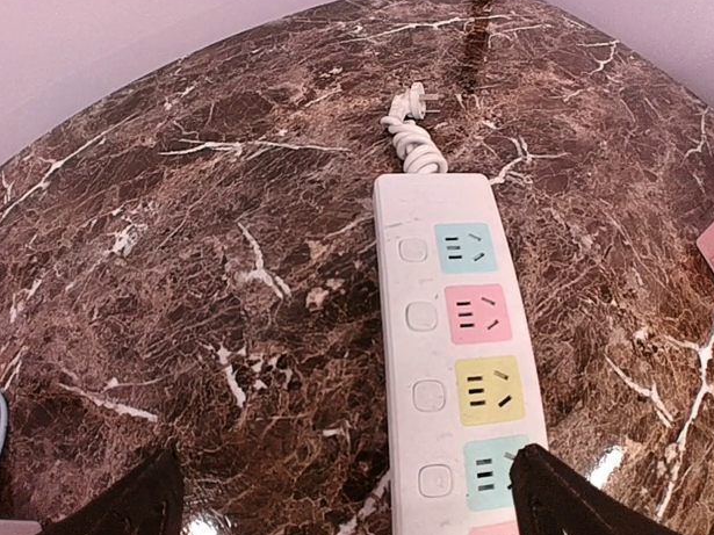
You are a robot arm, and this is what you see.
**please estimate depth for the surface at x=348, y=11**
Around 18.1 inches

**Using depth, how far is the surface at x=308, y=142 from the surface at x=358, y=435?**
Around 9.0 inches

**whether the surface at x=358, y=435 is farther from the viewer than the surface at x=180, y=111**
Nope

